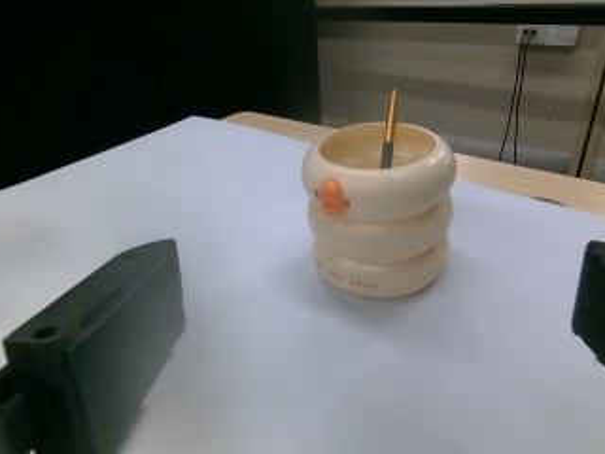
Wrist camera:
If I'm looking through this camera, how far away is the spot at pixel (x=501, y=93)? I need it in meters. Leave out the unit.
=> 1.374
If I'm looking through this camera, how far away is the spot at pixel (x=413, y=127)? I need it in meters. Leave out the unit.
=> 0.288
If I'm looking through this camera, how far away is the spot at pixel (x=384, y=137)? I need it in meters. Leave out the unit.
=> 0.296
